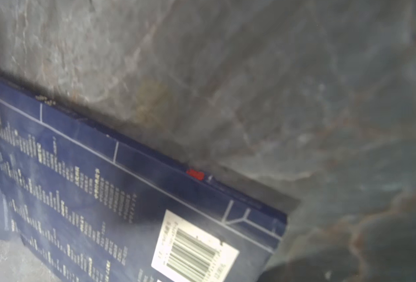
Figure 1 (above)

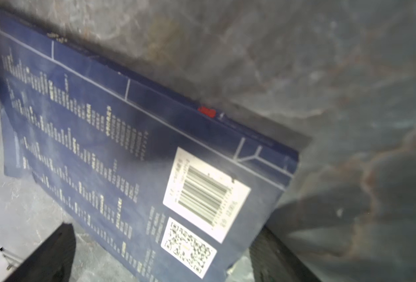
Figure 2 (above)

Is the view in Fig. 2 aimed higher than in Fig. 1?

No.

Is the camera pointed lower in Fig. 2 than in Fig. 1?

Yes.

